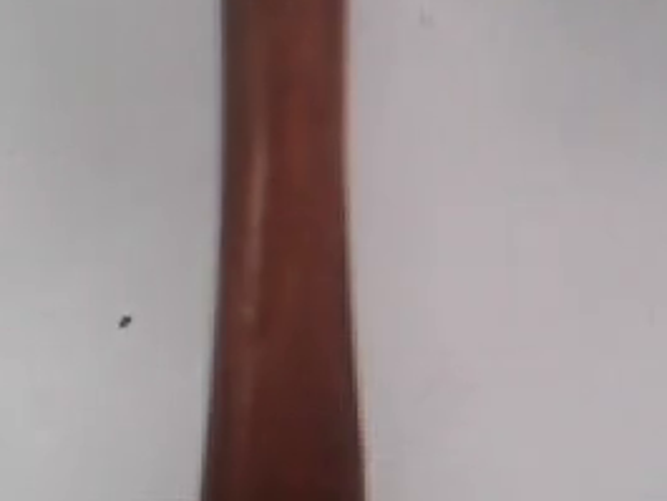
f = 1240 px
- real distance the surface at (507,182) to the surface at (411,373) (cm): 5.3
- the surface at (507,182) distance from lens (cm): 28.5
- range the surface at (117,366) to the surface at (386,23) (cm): 9.0
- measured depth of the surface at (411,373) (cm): 30.3
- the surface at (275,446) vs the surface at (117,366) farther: surface at (117,366)
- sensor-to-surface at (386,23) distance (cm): 24.9
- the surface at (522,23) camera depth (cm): 26.4
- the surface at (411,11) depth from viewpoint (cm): 25.0
